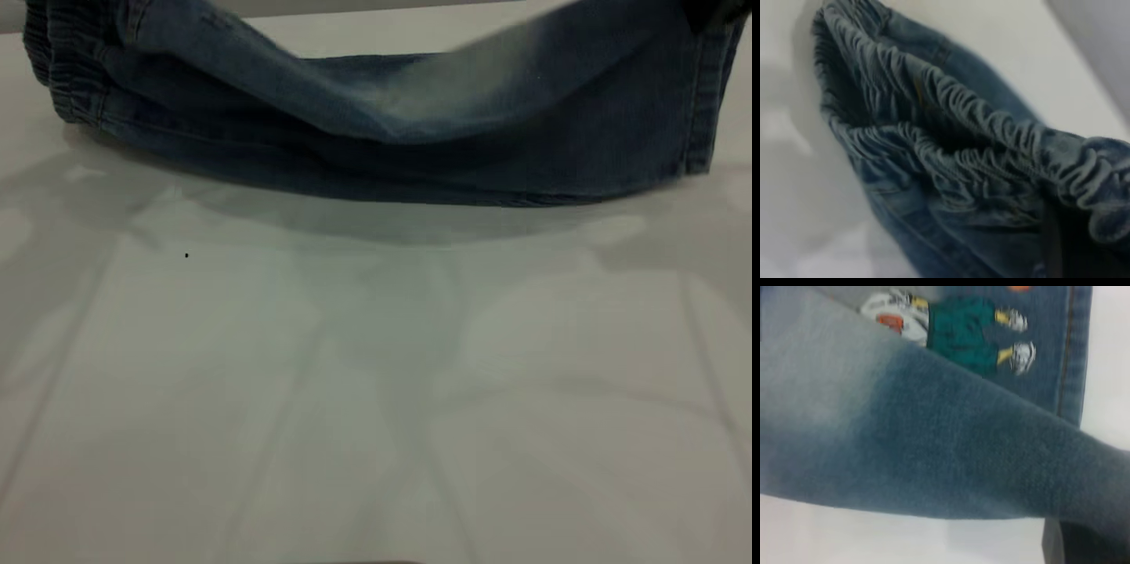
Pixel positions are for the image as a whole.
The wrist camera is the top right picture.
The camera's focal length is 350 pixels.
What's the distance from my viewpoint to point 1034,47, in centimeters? about 36.6 cm
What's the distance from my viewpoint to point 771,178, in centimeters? about 19.5 cm
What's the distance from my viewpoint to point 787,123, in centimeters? about 20.4 cm
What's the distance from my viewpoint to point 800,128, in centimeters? about 20.7 cm
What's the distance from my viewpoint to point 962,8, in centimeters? about 31.1 cm
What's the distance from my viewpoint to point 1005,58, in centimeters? about 33.7 cm
